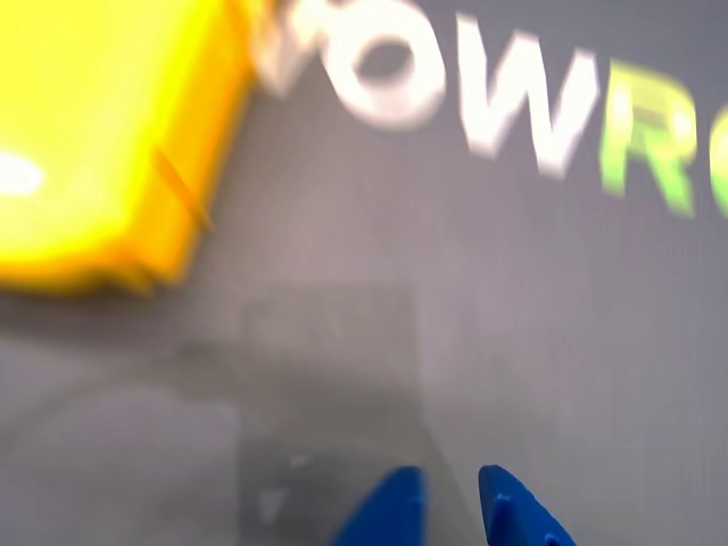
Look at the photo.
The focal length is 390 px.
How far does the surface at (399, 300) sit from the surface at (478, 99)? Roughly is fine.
It comes to 0.08 m.
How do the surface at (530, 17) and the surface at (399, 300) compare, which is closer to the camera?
Closer: the surface at (399, 300)
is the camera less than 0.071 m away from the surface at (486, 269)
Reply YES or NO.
NO
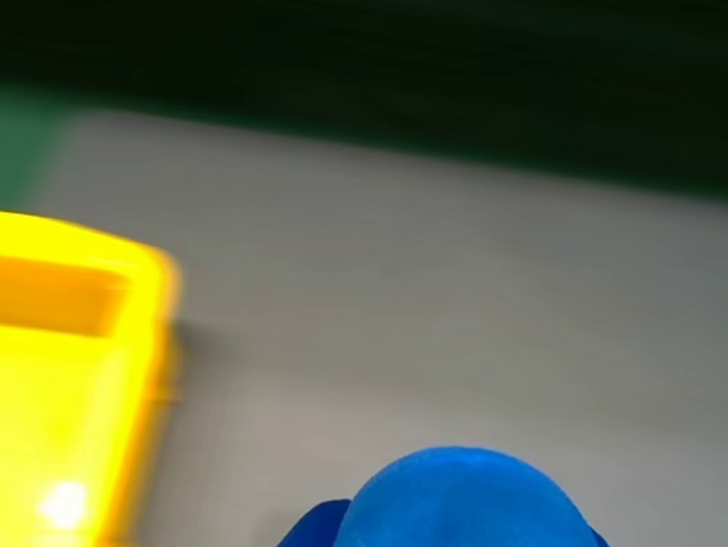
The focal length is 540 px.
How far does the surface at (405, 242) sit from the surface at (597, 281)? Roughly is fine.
It comes to 0.09 m.
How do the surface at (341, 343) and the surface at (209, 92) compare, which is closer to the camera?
Closer: the surface at (341, 343)
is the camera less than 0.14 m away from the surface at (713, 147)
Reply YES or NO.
NO
